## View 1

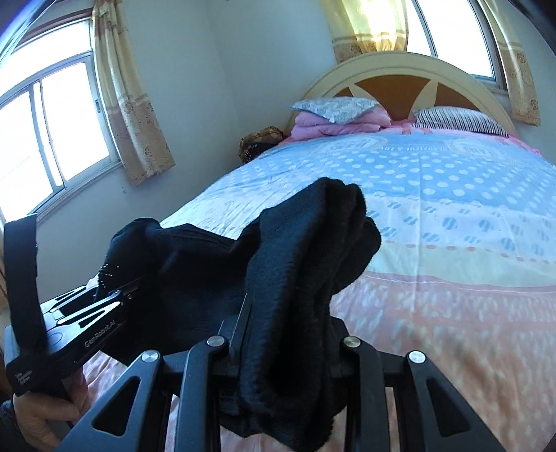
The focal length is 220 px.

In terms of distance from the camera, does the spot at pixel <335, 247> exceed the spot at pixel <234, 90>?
no
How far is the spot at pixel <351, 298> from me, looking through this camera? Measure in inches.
9.1 in
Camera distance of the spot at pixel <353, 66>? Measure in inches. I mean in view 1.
48.6 in
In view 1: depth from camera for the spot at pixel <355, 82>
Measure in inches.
51.3 in
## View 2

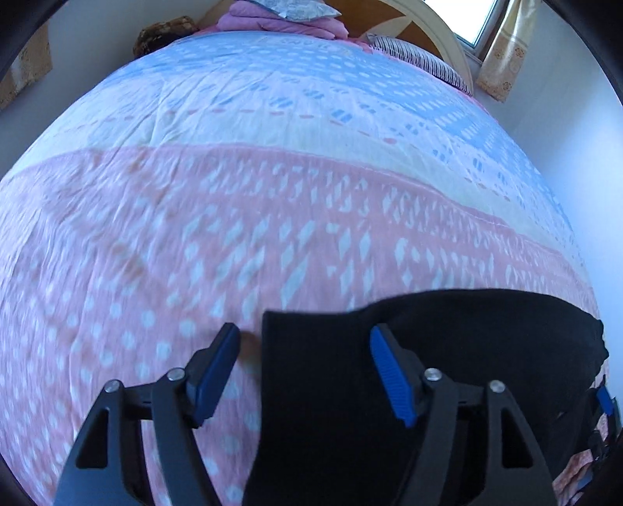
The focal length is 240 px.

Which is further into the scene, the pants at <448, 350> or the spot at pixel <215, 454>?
the pants at <448, 350>
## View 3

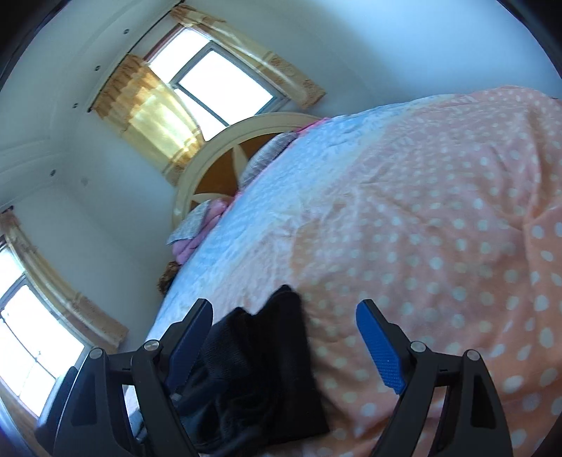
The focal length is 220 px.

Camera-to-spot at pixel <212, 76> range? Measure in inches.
61.5 in
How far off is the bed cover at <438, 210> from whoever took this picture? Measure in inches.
5.9 in
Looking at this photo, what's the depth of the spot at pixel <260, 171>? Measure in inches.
61.2 in
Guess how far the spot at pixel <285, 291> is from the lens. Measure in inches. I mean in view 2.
5.2 in
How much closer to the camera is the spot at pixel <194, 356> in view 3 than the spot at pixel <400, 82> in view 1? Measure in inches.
41.5 in
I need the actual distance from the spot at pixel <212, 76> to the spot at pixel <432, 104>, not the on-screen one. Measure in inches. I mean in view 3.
82.0 in
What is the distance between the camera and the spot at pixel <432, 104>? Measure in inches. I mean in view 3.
11.4 in
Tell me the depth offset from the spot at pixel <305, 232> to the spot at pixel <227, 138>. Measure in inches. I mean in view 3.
54.8 in
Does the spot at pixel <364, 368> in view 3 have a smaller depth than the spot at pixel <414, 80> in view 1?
yes
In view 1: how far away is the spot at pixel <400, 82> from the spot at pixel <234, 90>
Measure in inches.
57.3 in
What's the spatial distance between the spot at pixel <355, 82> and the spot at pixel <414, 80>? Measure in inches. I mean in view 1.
17.5 in
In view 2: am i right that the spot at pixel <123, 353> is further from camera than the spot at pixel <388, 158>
no
